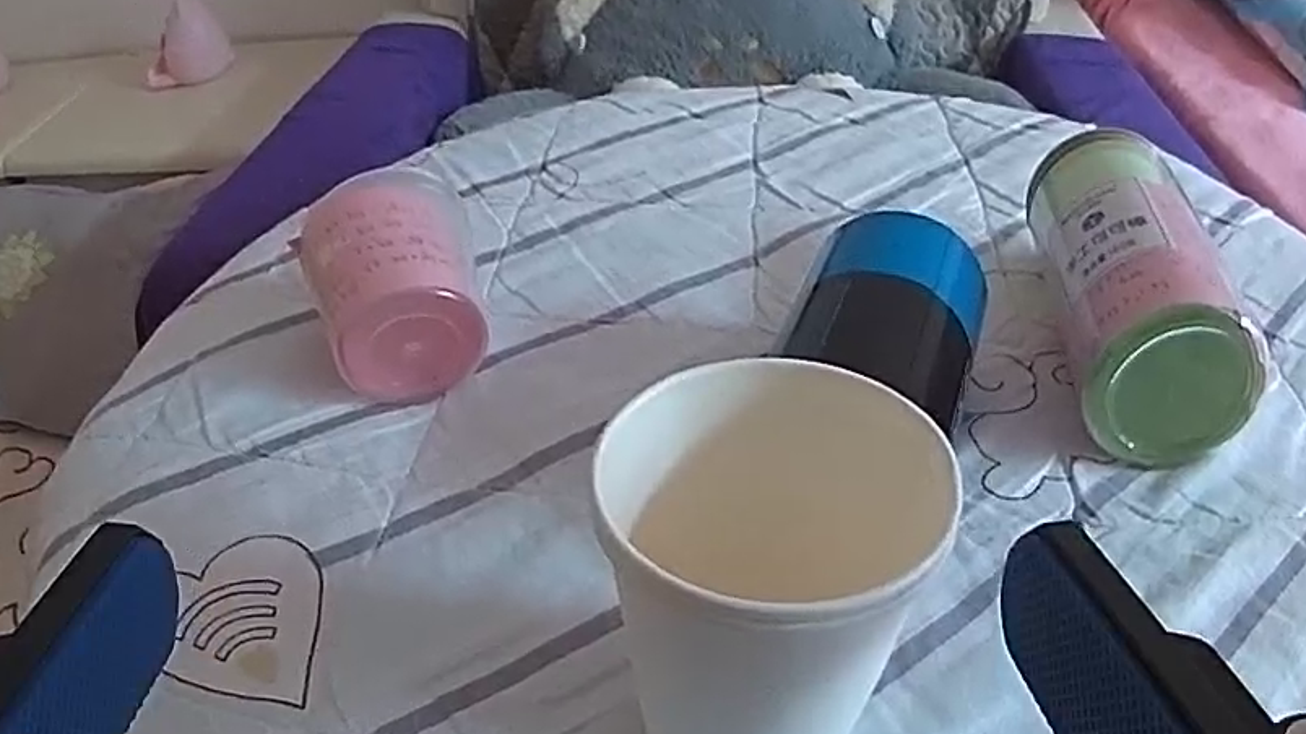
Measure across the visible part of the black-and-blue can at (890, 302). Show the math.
Actual span ~ 5.5 cm
Opposite edges: (819, 268), (975, 342)
Span in the image = sqrt((975 - 819)**2 + (342 - 268)**2) = 173 px
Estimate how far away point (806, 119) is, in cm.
53.8
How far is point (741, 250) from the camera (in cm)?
43.1
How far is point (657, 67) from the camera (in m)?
1.02
